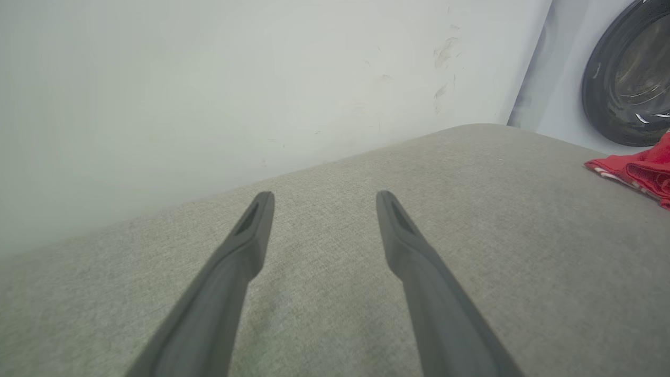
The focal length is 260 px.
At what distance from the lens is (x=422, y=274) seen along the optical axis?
7.0 centimetres

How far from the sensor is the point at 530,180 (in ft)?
0.906

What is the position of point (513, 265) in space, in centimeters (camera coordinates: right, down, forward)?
(11.8, 5.1, 17.2)

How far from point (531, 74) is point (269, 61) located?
34.19 inches

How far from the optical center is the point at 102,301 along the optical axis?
146 mm

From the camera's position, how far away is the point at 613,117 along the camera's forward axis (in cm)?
71.7

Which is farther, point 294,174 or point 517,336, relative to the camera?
point 294,174

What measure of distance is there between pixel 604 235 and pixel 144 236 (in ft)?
1.208

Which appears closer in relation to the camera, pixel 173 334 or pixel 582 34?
pixel 173 334

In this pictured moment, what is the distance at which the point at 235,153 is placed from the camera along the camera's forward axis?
408 millimetres

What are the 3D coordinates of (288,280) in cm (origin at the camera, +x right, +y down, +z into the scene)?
(-2.8, 5.6, 15.9)

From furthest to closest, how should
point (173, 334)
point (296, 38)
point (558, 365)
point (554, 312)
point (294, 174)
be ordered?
point (296, 38), point (294, 174), point (554, 312), point (558, 365), point (173, 334)

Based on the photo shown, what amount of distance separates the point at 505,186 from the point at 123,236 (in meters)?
0.352

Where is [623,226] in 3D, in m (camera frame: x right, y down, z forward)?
(0.248, 0.033, 0.213)

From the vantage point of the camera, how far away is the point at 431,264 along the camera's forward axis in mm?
71

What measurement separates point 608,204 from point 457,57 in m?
0.496

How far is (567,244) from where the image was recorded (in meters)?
0.190

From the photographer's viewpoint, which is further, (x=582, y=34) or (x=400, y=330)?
(x=582, y=34)

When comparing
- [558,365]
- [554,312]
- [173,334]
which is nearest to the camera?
[173,334]

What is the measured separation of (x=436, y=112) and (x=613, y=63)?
0.526 m

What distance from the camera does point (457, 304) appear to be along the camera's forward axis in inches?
2.44

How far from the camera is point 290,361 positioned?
0.395ft
